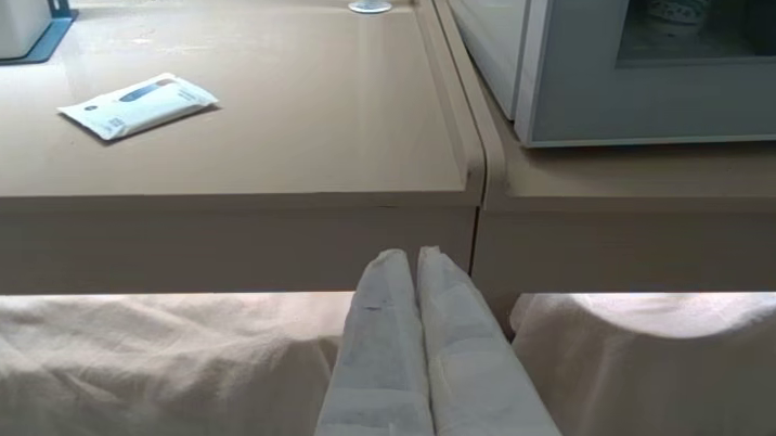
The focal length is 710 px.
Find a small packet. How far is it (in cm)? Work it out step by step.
Location: (152, 103)
Opposite edges: (83, 125), (199, 87)
Apparent size = √((199 − 83)² + (125 − 87)²) = 122 px
Physical size ≈ 12.0 cm
Distance = focal length × physical size ÷ apparent size = 710 × 12.0 ÷ 122 = 69.8 cm
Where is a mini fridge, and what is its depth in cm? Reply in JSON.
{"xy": [725, 27], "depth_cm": 66.9}
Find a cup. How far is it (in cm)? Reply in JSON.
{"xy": [672, 16], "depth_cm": 66.8}
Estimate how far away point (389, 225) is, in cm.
57.8
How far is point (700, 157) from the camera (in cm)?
60.1
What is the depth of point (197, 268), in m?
0.600
